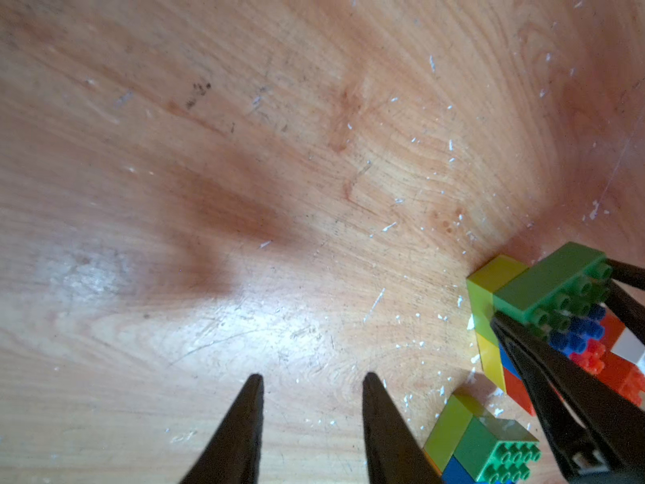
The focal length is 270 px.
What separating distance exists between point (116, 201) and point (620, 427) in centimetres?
23.6

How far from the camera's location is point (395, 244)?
0.495ft

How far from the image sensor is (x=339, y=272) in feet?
0.462

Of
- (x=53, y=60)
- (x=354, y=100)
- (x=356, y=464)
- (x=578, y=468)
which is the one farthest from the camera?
(x=356, y=464)

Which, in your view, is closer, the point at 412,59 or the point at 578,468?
the point at 412,59

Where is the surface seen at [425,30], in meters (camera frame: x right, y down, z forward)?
(0.046, -0.090, 0.122)

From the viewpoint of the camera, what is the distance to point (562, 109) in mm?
178

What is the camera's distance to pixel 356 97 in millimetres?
118

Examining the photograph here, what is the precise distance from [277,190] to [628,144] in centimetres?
28.9

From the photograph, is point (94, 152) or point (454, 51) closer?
point (94, 152)

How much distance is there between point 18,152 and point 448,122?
0.173 metres

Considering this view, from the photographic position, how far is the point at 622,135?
0.216 m

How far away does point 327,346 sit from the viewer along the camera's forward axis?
5.95 inches

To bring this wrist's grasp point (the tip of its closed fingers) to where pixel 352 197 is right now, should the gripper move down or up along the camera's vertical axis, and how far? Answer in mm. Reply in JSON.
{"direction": "up", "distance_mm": 68}

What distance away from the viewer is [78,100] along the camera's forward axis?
3.15 inches

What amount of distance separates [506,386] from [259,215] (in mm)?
224

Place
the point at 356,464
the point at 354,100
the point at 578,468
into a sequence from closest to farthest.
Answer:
the point at 354,100 < the point at 578,468 < the point at 356,464

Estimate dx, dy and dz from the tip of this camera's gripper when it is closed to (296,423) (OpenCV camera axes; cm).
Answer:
(-1.2, 5.0, 6.2)

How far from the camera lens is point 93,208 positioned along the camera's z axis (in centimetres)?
8.9

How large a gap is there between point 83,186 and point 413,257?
0.501 ft

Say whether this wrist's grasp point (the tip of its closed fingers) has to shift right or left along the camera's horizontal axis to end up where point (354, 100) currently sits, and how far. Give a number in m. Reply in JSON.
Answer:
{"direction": "right", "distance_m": 0.018}

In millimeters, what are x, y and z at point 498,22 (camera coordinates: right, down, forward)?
(88, -104, 138)

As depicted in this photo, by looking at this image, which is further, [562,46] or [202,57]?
[562,46]

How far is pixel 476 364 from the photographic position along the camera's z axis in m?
0.222

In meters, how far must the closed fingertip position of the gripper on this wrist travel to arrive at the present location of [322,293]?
0.050

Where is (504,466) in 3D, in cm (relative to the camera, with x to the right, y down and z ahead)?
(12.7, 14.8, 19.9)

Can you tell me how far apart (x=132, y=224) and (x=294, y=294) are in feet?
0.240
